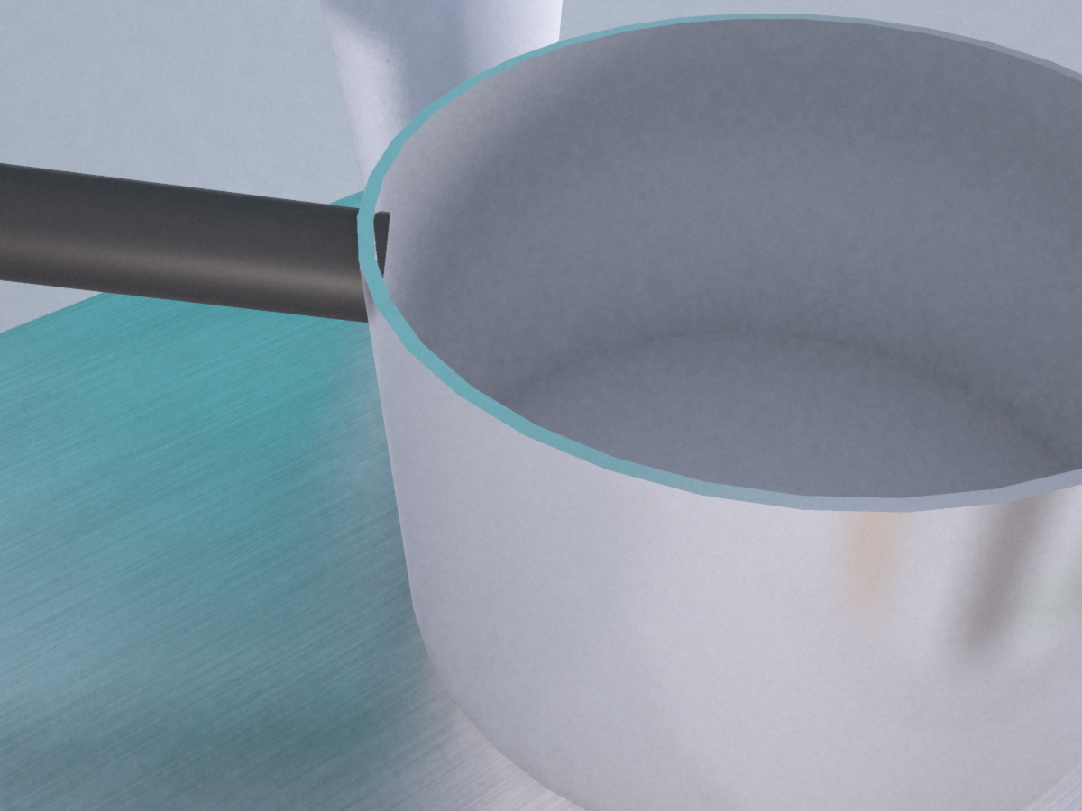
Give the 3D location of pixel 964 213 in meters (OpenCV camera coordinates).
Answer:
(0.103, -0.047, 0.339)

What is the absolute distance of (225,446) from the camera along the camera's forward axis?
35.8cm

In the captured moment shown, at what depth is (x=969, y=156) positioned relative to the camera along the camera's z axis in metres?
0.330

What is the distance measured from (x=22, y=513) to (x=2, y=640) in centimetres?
4.1

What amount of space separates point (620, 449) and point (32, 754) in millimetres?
152

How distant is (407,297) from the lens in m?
0.299

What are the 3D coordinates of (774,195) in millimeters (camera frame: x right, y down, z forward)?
(60, -54, 357)

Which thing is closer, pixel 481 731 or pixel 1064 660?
pixel 1064 660

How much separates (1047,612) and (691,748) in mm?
65

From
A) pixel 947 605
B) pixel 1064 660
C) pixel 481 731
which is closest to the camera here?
pixel 947 605

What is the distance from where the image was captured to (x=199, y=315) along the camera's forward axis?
403 millimetres

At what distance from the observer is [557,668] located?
0.248 m

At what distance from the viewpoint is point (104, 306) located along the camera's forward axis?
0.407 m

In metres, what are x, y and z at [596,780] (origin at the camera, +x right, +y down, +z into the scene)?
(0.011, 0.071, 0.264)

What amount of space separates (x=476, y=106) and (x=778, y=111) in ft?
0.265

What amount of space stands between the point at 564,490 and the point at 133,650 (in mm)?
136

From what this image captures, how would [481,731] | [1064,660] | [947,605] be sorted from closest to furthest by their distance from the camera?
[947,605] → [1064,660] → [481,731]

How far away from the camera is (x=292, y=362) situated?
1.263 ft

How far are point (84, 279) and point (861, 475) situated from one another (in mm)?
186

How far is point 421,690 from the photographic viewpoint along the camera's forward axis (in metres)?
0.296

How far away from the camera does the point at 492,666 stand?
26.5 cm

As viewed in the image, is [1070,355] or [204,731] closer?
[204,731]
